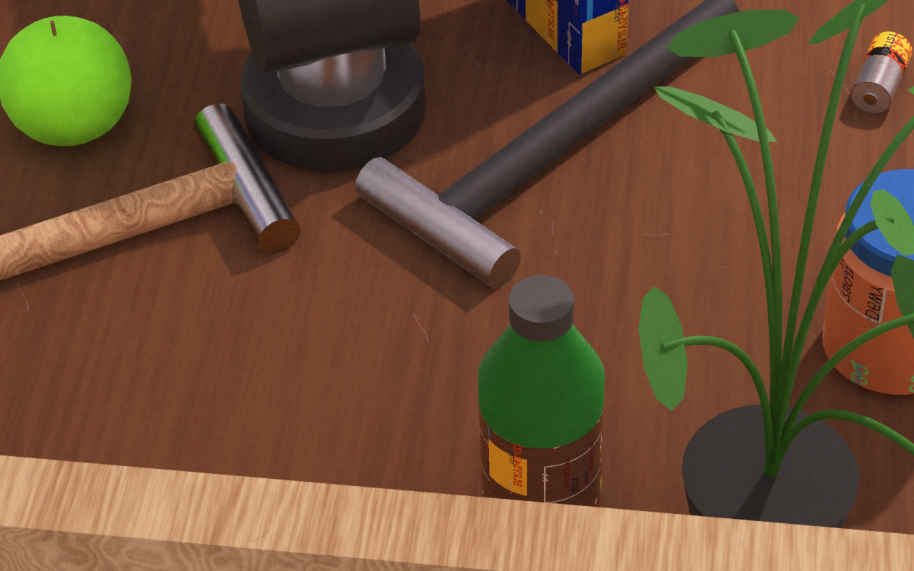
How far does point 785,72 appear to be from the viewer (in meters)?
1.39

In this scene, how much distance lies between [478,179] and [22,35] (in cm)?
28.9

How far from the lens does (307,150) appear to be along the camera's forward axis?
1324 millimetres

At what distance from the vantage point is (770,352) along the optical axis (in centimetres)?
102.4

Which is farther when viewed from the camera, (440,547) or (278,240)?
(278,240)

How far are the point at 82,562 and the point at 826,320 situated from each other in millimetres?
760

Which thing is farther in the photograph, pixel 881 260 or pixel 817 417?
pixel 881 260

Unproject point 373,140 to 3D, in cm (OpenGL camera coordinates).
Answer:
(-5.0, 8.7, -132.5)

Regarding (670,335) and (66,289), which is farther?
(66,289)

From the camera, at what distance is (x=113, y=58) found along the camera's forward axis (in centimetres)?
132.8

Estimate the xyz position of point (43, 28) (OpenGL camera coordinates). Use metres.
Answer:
(-0.248, 0.155, -1.326)

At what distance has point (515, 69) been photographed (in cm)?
139.9

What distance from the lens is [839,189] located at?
4.325 ft

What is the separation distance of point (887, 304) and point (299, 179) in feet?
1.23

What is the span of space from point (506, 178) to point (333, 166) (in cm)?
10.8

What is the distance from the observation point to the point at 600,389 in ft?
3.45

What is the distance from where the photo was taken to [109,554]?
50.6 centimetres
